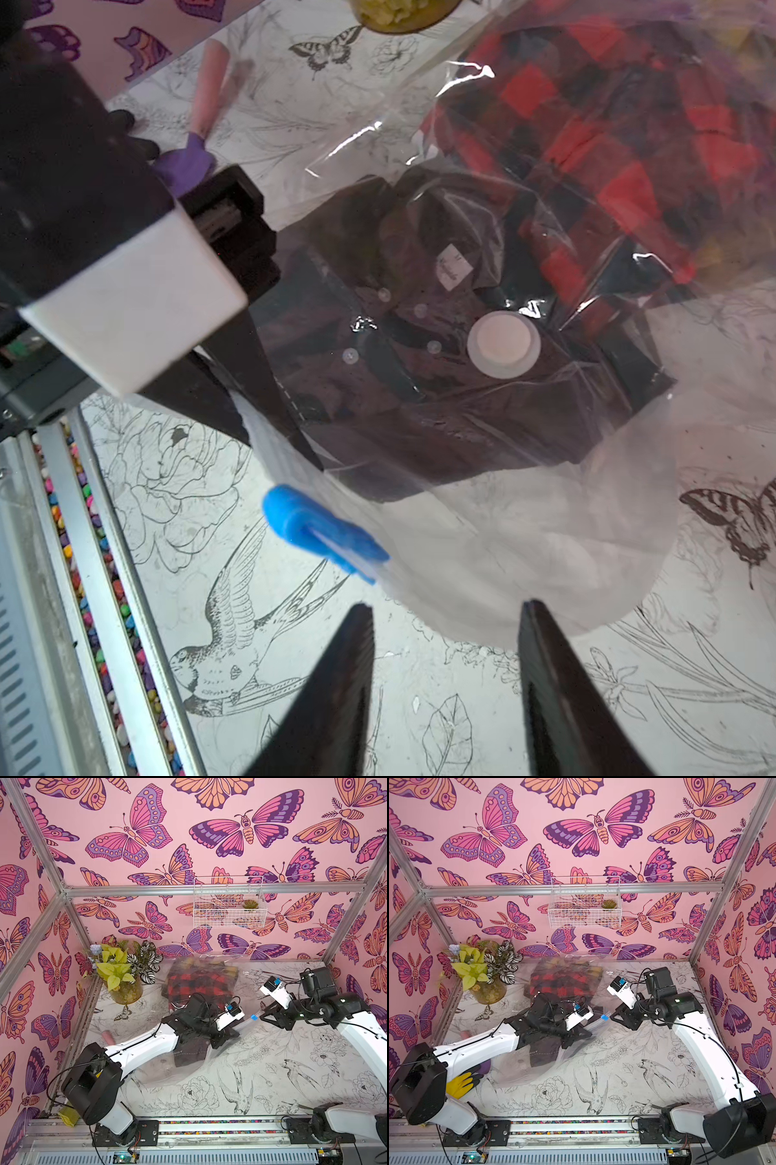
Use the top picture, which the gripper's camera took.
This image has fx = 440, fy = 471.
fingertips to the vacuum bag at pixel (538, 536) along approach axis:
175 mm
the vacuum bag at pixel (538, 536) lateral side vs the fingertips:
right
